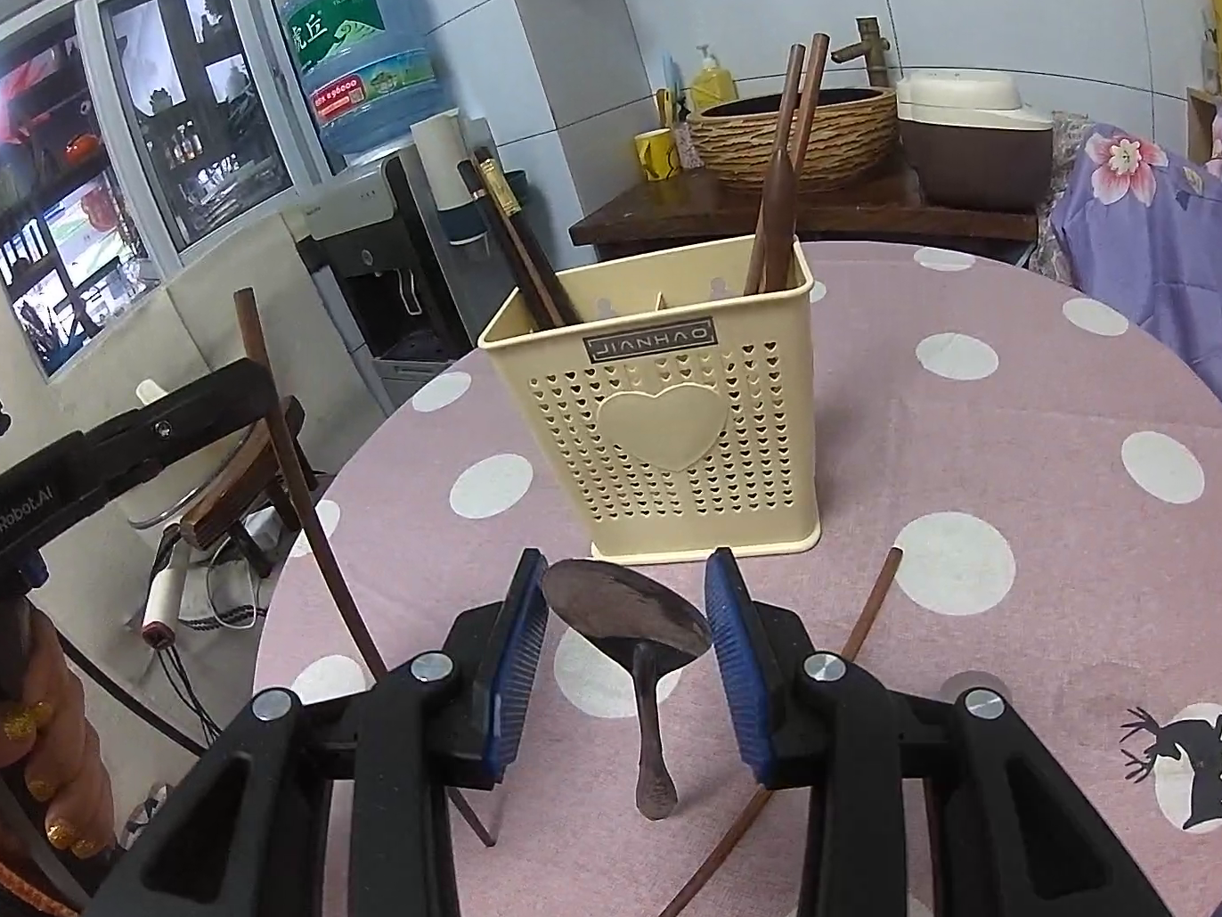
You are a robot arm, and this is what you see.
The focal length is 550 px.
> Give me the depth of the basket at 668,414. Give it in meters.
about 0.239 m
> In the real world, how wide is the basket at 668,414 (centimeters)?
about 13.1 cm
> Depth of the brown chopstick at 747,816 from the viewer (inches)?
about 7.1 in
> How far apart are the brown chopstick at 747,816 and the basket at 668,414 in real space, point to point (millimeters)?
about 180 mm
